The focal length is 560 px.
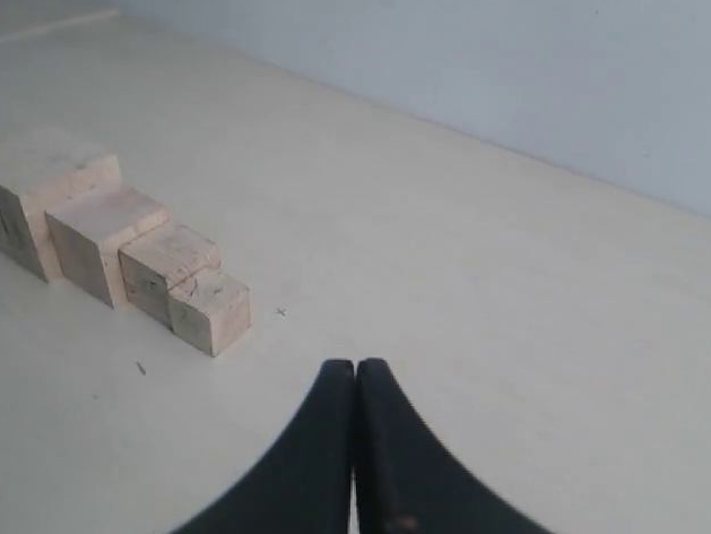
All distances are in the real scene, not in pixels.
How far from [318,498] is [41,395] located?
0.339m

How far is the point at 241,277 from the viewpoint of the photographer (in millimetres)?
434

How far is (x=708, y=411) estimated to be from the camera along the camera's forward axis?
0.372 meters

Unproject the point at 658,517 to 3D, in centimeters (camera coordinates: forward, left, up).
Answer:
(31.6, -16.7, -13.8)

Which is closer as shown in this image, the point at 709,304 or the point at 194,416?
the point at 194,416

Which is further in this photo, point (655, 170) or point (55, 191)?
point (655, 170)

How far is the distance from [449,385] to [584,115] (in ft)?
1.130

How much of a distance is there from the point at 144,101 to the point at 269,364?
41.7 cm

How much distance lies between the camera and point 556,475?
330mm

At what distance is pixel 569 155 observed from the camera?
0.597 m

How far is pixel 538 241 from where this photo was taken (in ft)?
1.630

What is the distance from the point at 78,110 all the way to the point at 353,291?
0.406m

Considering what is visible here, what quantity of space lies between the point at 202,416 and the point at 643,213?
1.455ft

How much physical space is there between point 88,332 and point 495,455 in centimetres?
27.8

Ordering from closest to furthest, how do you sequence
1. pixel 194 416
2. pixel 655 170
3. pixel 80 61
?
pixel 194 416 < pixel 655 170 < pixel 80 61

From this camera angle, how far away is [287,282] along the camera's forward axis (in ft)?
1.426

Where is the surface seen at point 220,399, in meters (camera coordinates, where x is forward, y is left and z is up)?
(0.353, 0.084, -0.083)

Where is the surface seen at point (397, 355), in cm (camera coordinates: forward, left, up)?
(38.8, -2.9, -6.1)

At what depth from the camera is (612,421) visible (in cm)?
36.1

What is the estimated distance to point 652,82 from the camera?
0.512 meters

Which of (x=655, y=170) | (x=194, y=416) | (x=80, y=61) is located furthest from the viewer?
(x=80, y=61)

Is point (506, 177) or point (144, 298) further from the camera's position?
point (506, 177)

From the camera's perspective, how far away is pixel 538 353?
1.308ft
